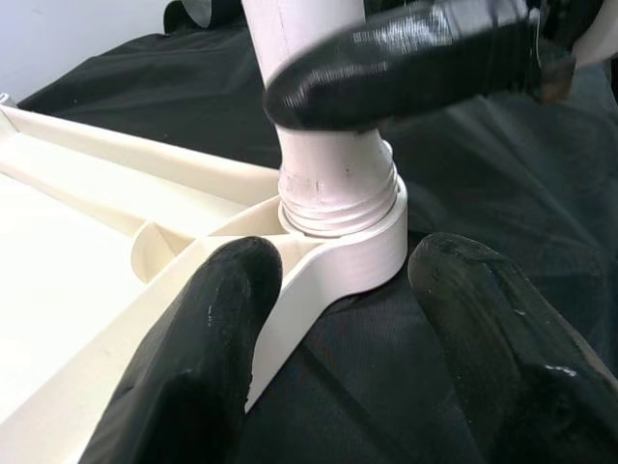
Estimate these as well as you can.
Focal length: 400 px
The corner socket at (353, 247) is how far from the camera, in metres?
0.174 metres.
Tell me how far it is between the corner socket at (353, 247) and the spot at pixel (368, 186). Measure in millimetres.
Roughly 28 millimetres.
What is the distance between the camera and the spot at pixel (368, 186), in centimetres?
Around 16.7 centimetres.
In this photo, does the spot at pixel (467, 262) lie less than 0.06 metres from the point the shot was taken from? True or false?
False
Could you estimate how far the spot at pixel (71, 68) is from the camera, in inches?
Estimated at 21.3 inches.
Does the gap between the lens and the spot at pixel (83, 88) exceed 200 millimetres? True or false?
True
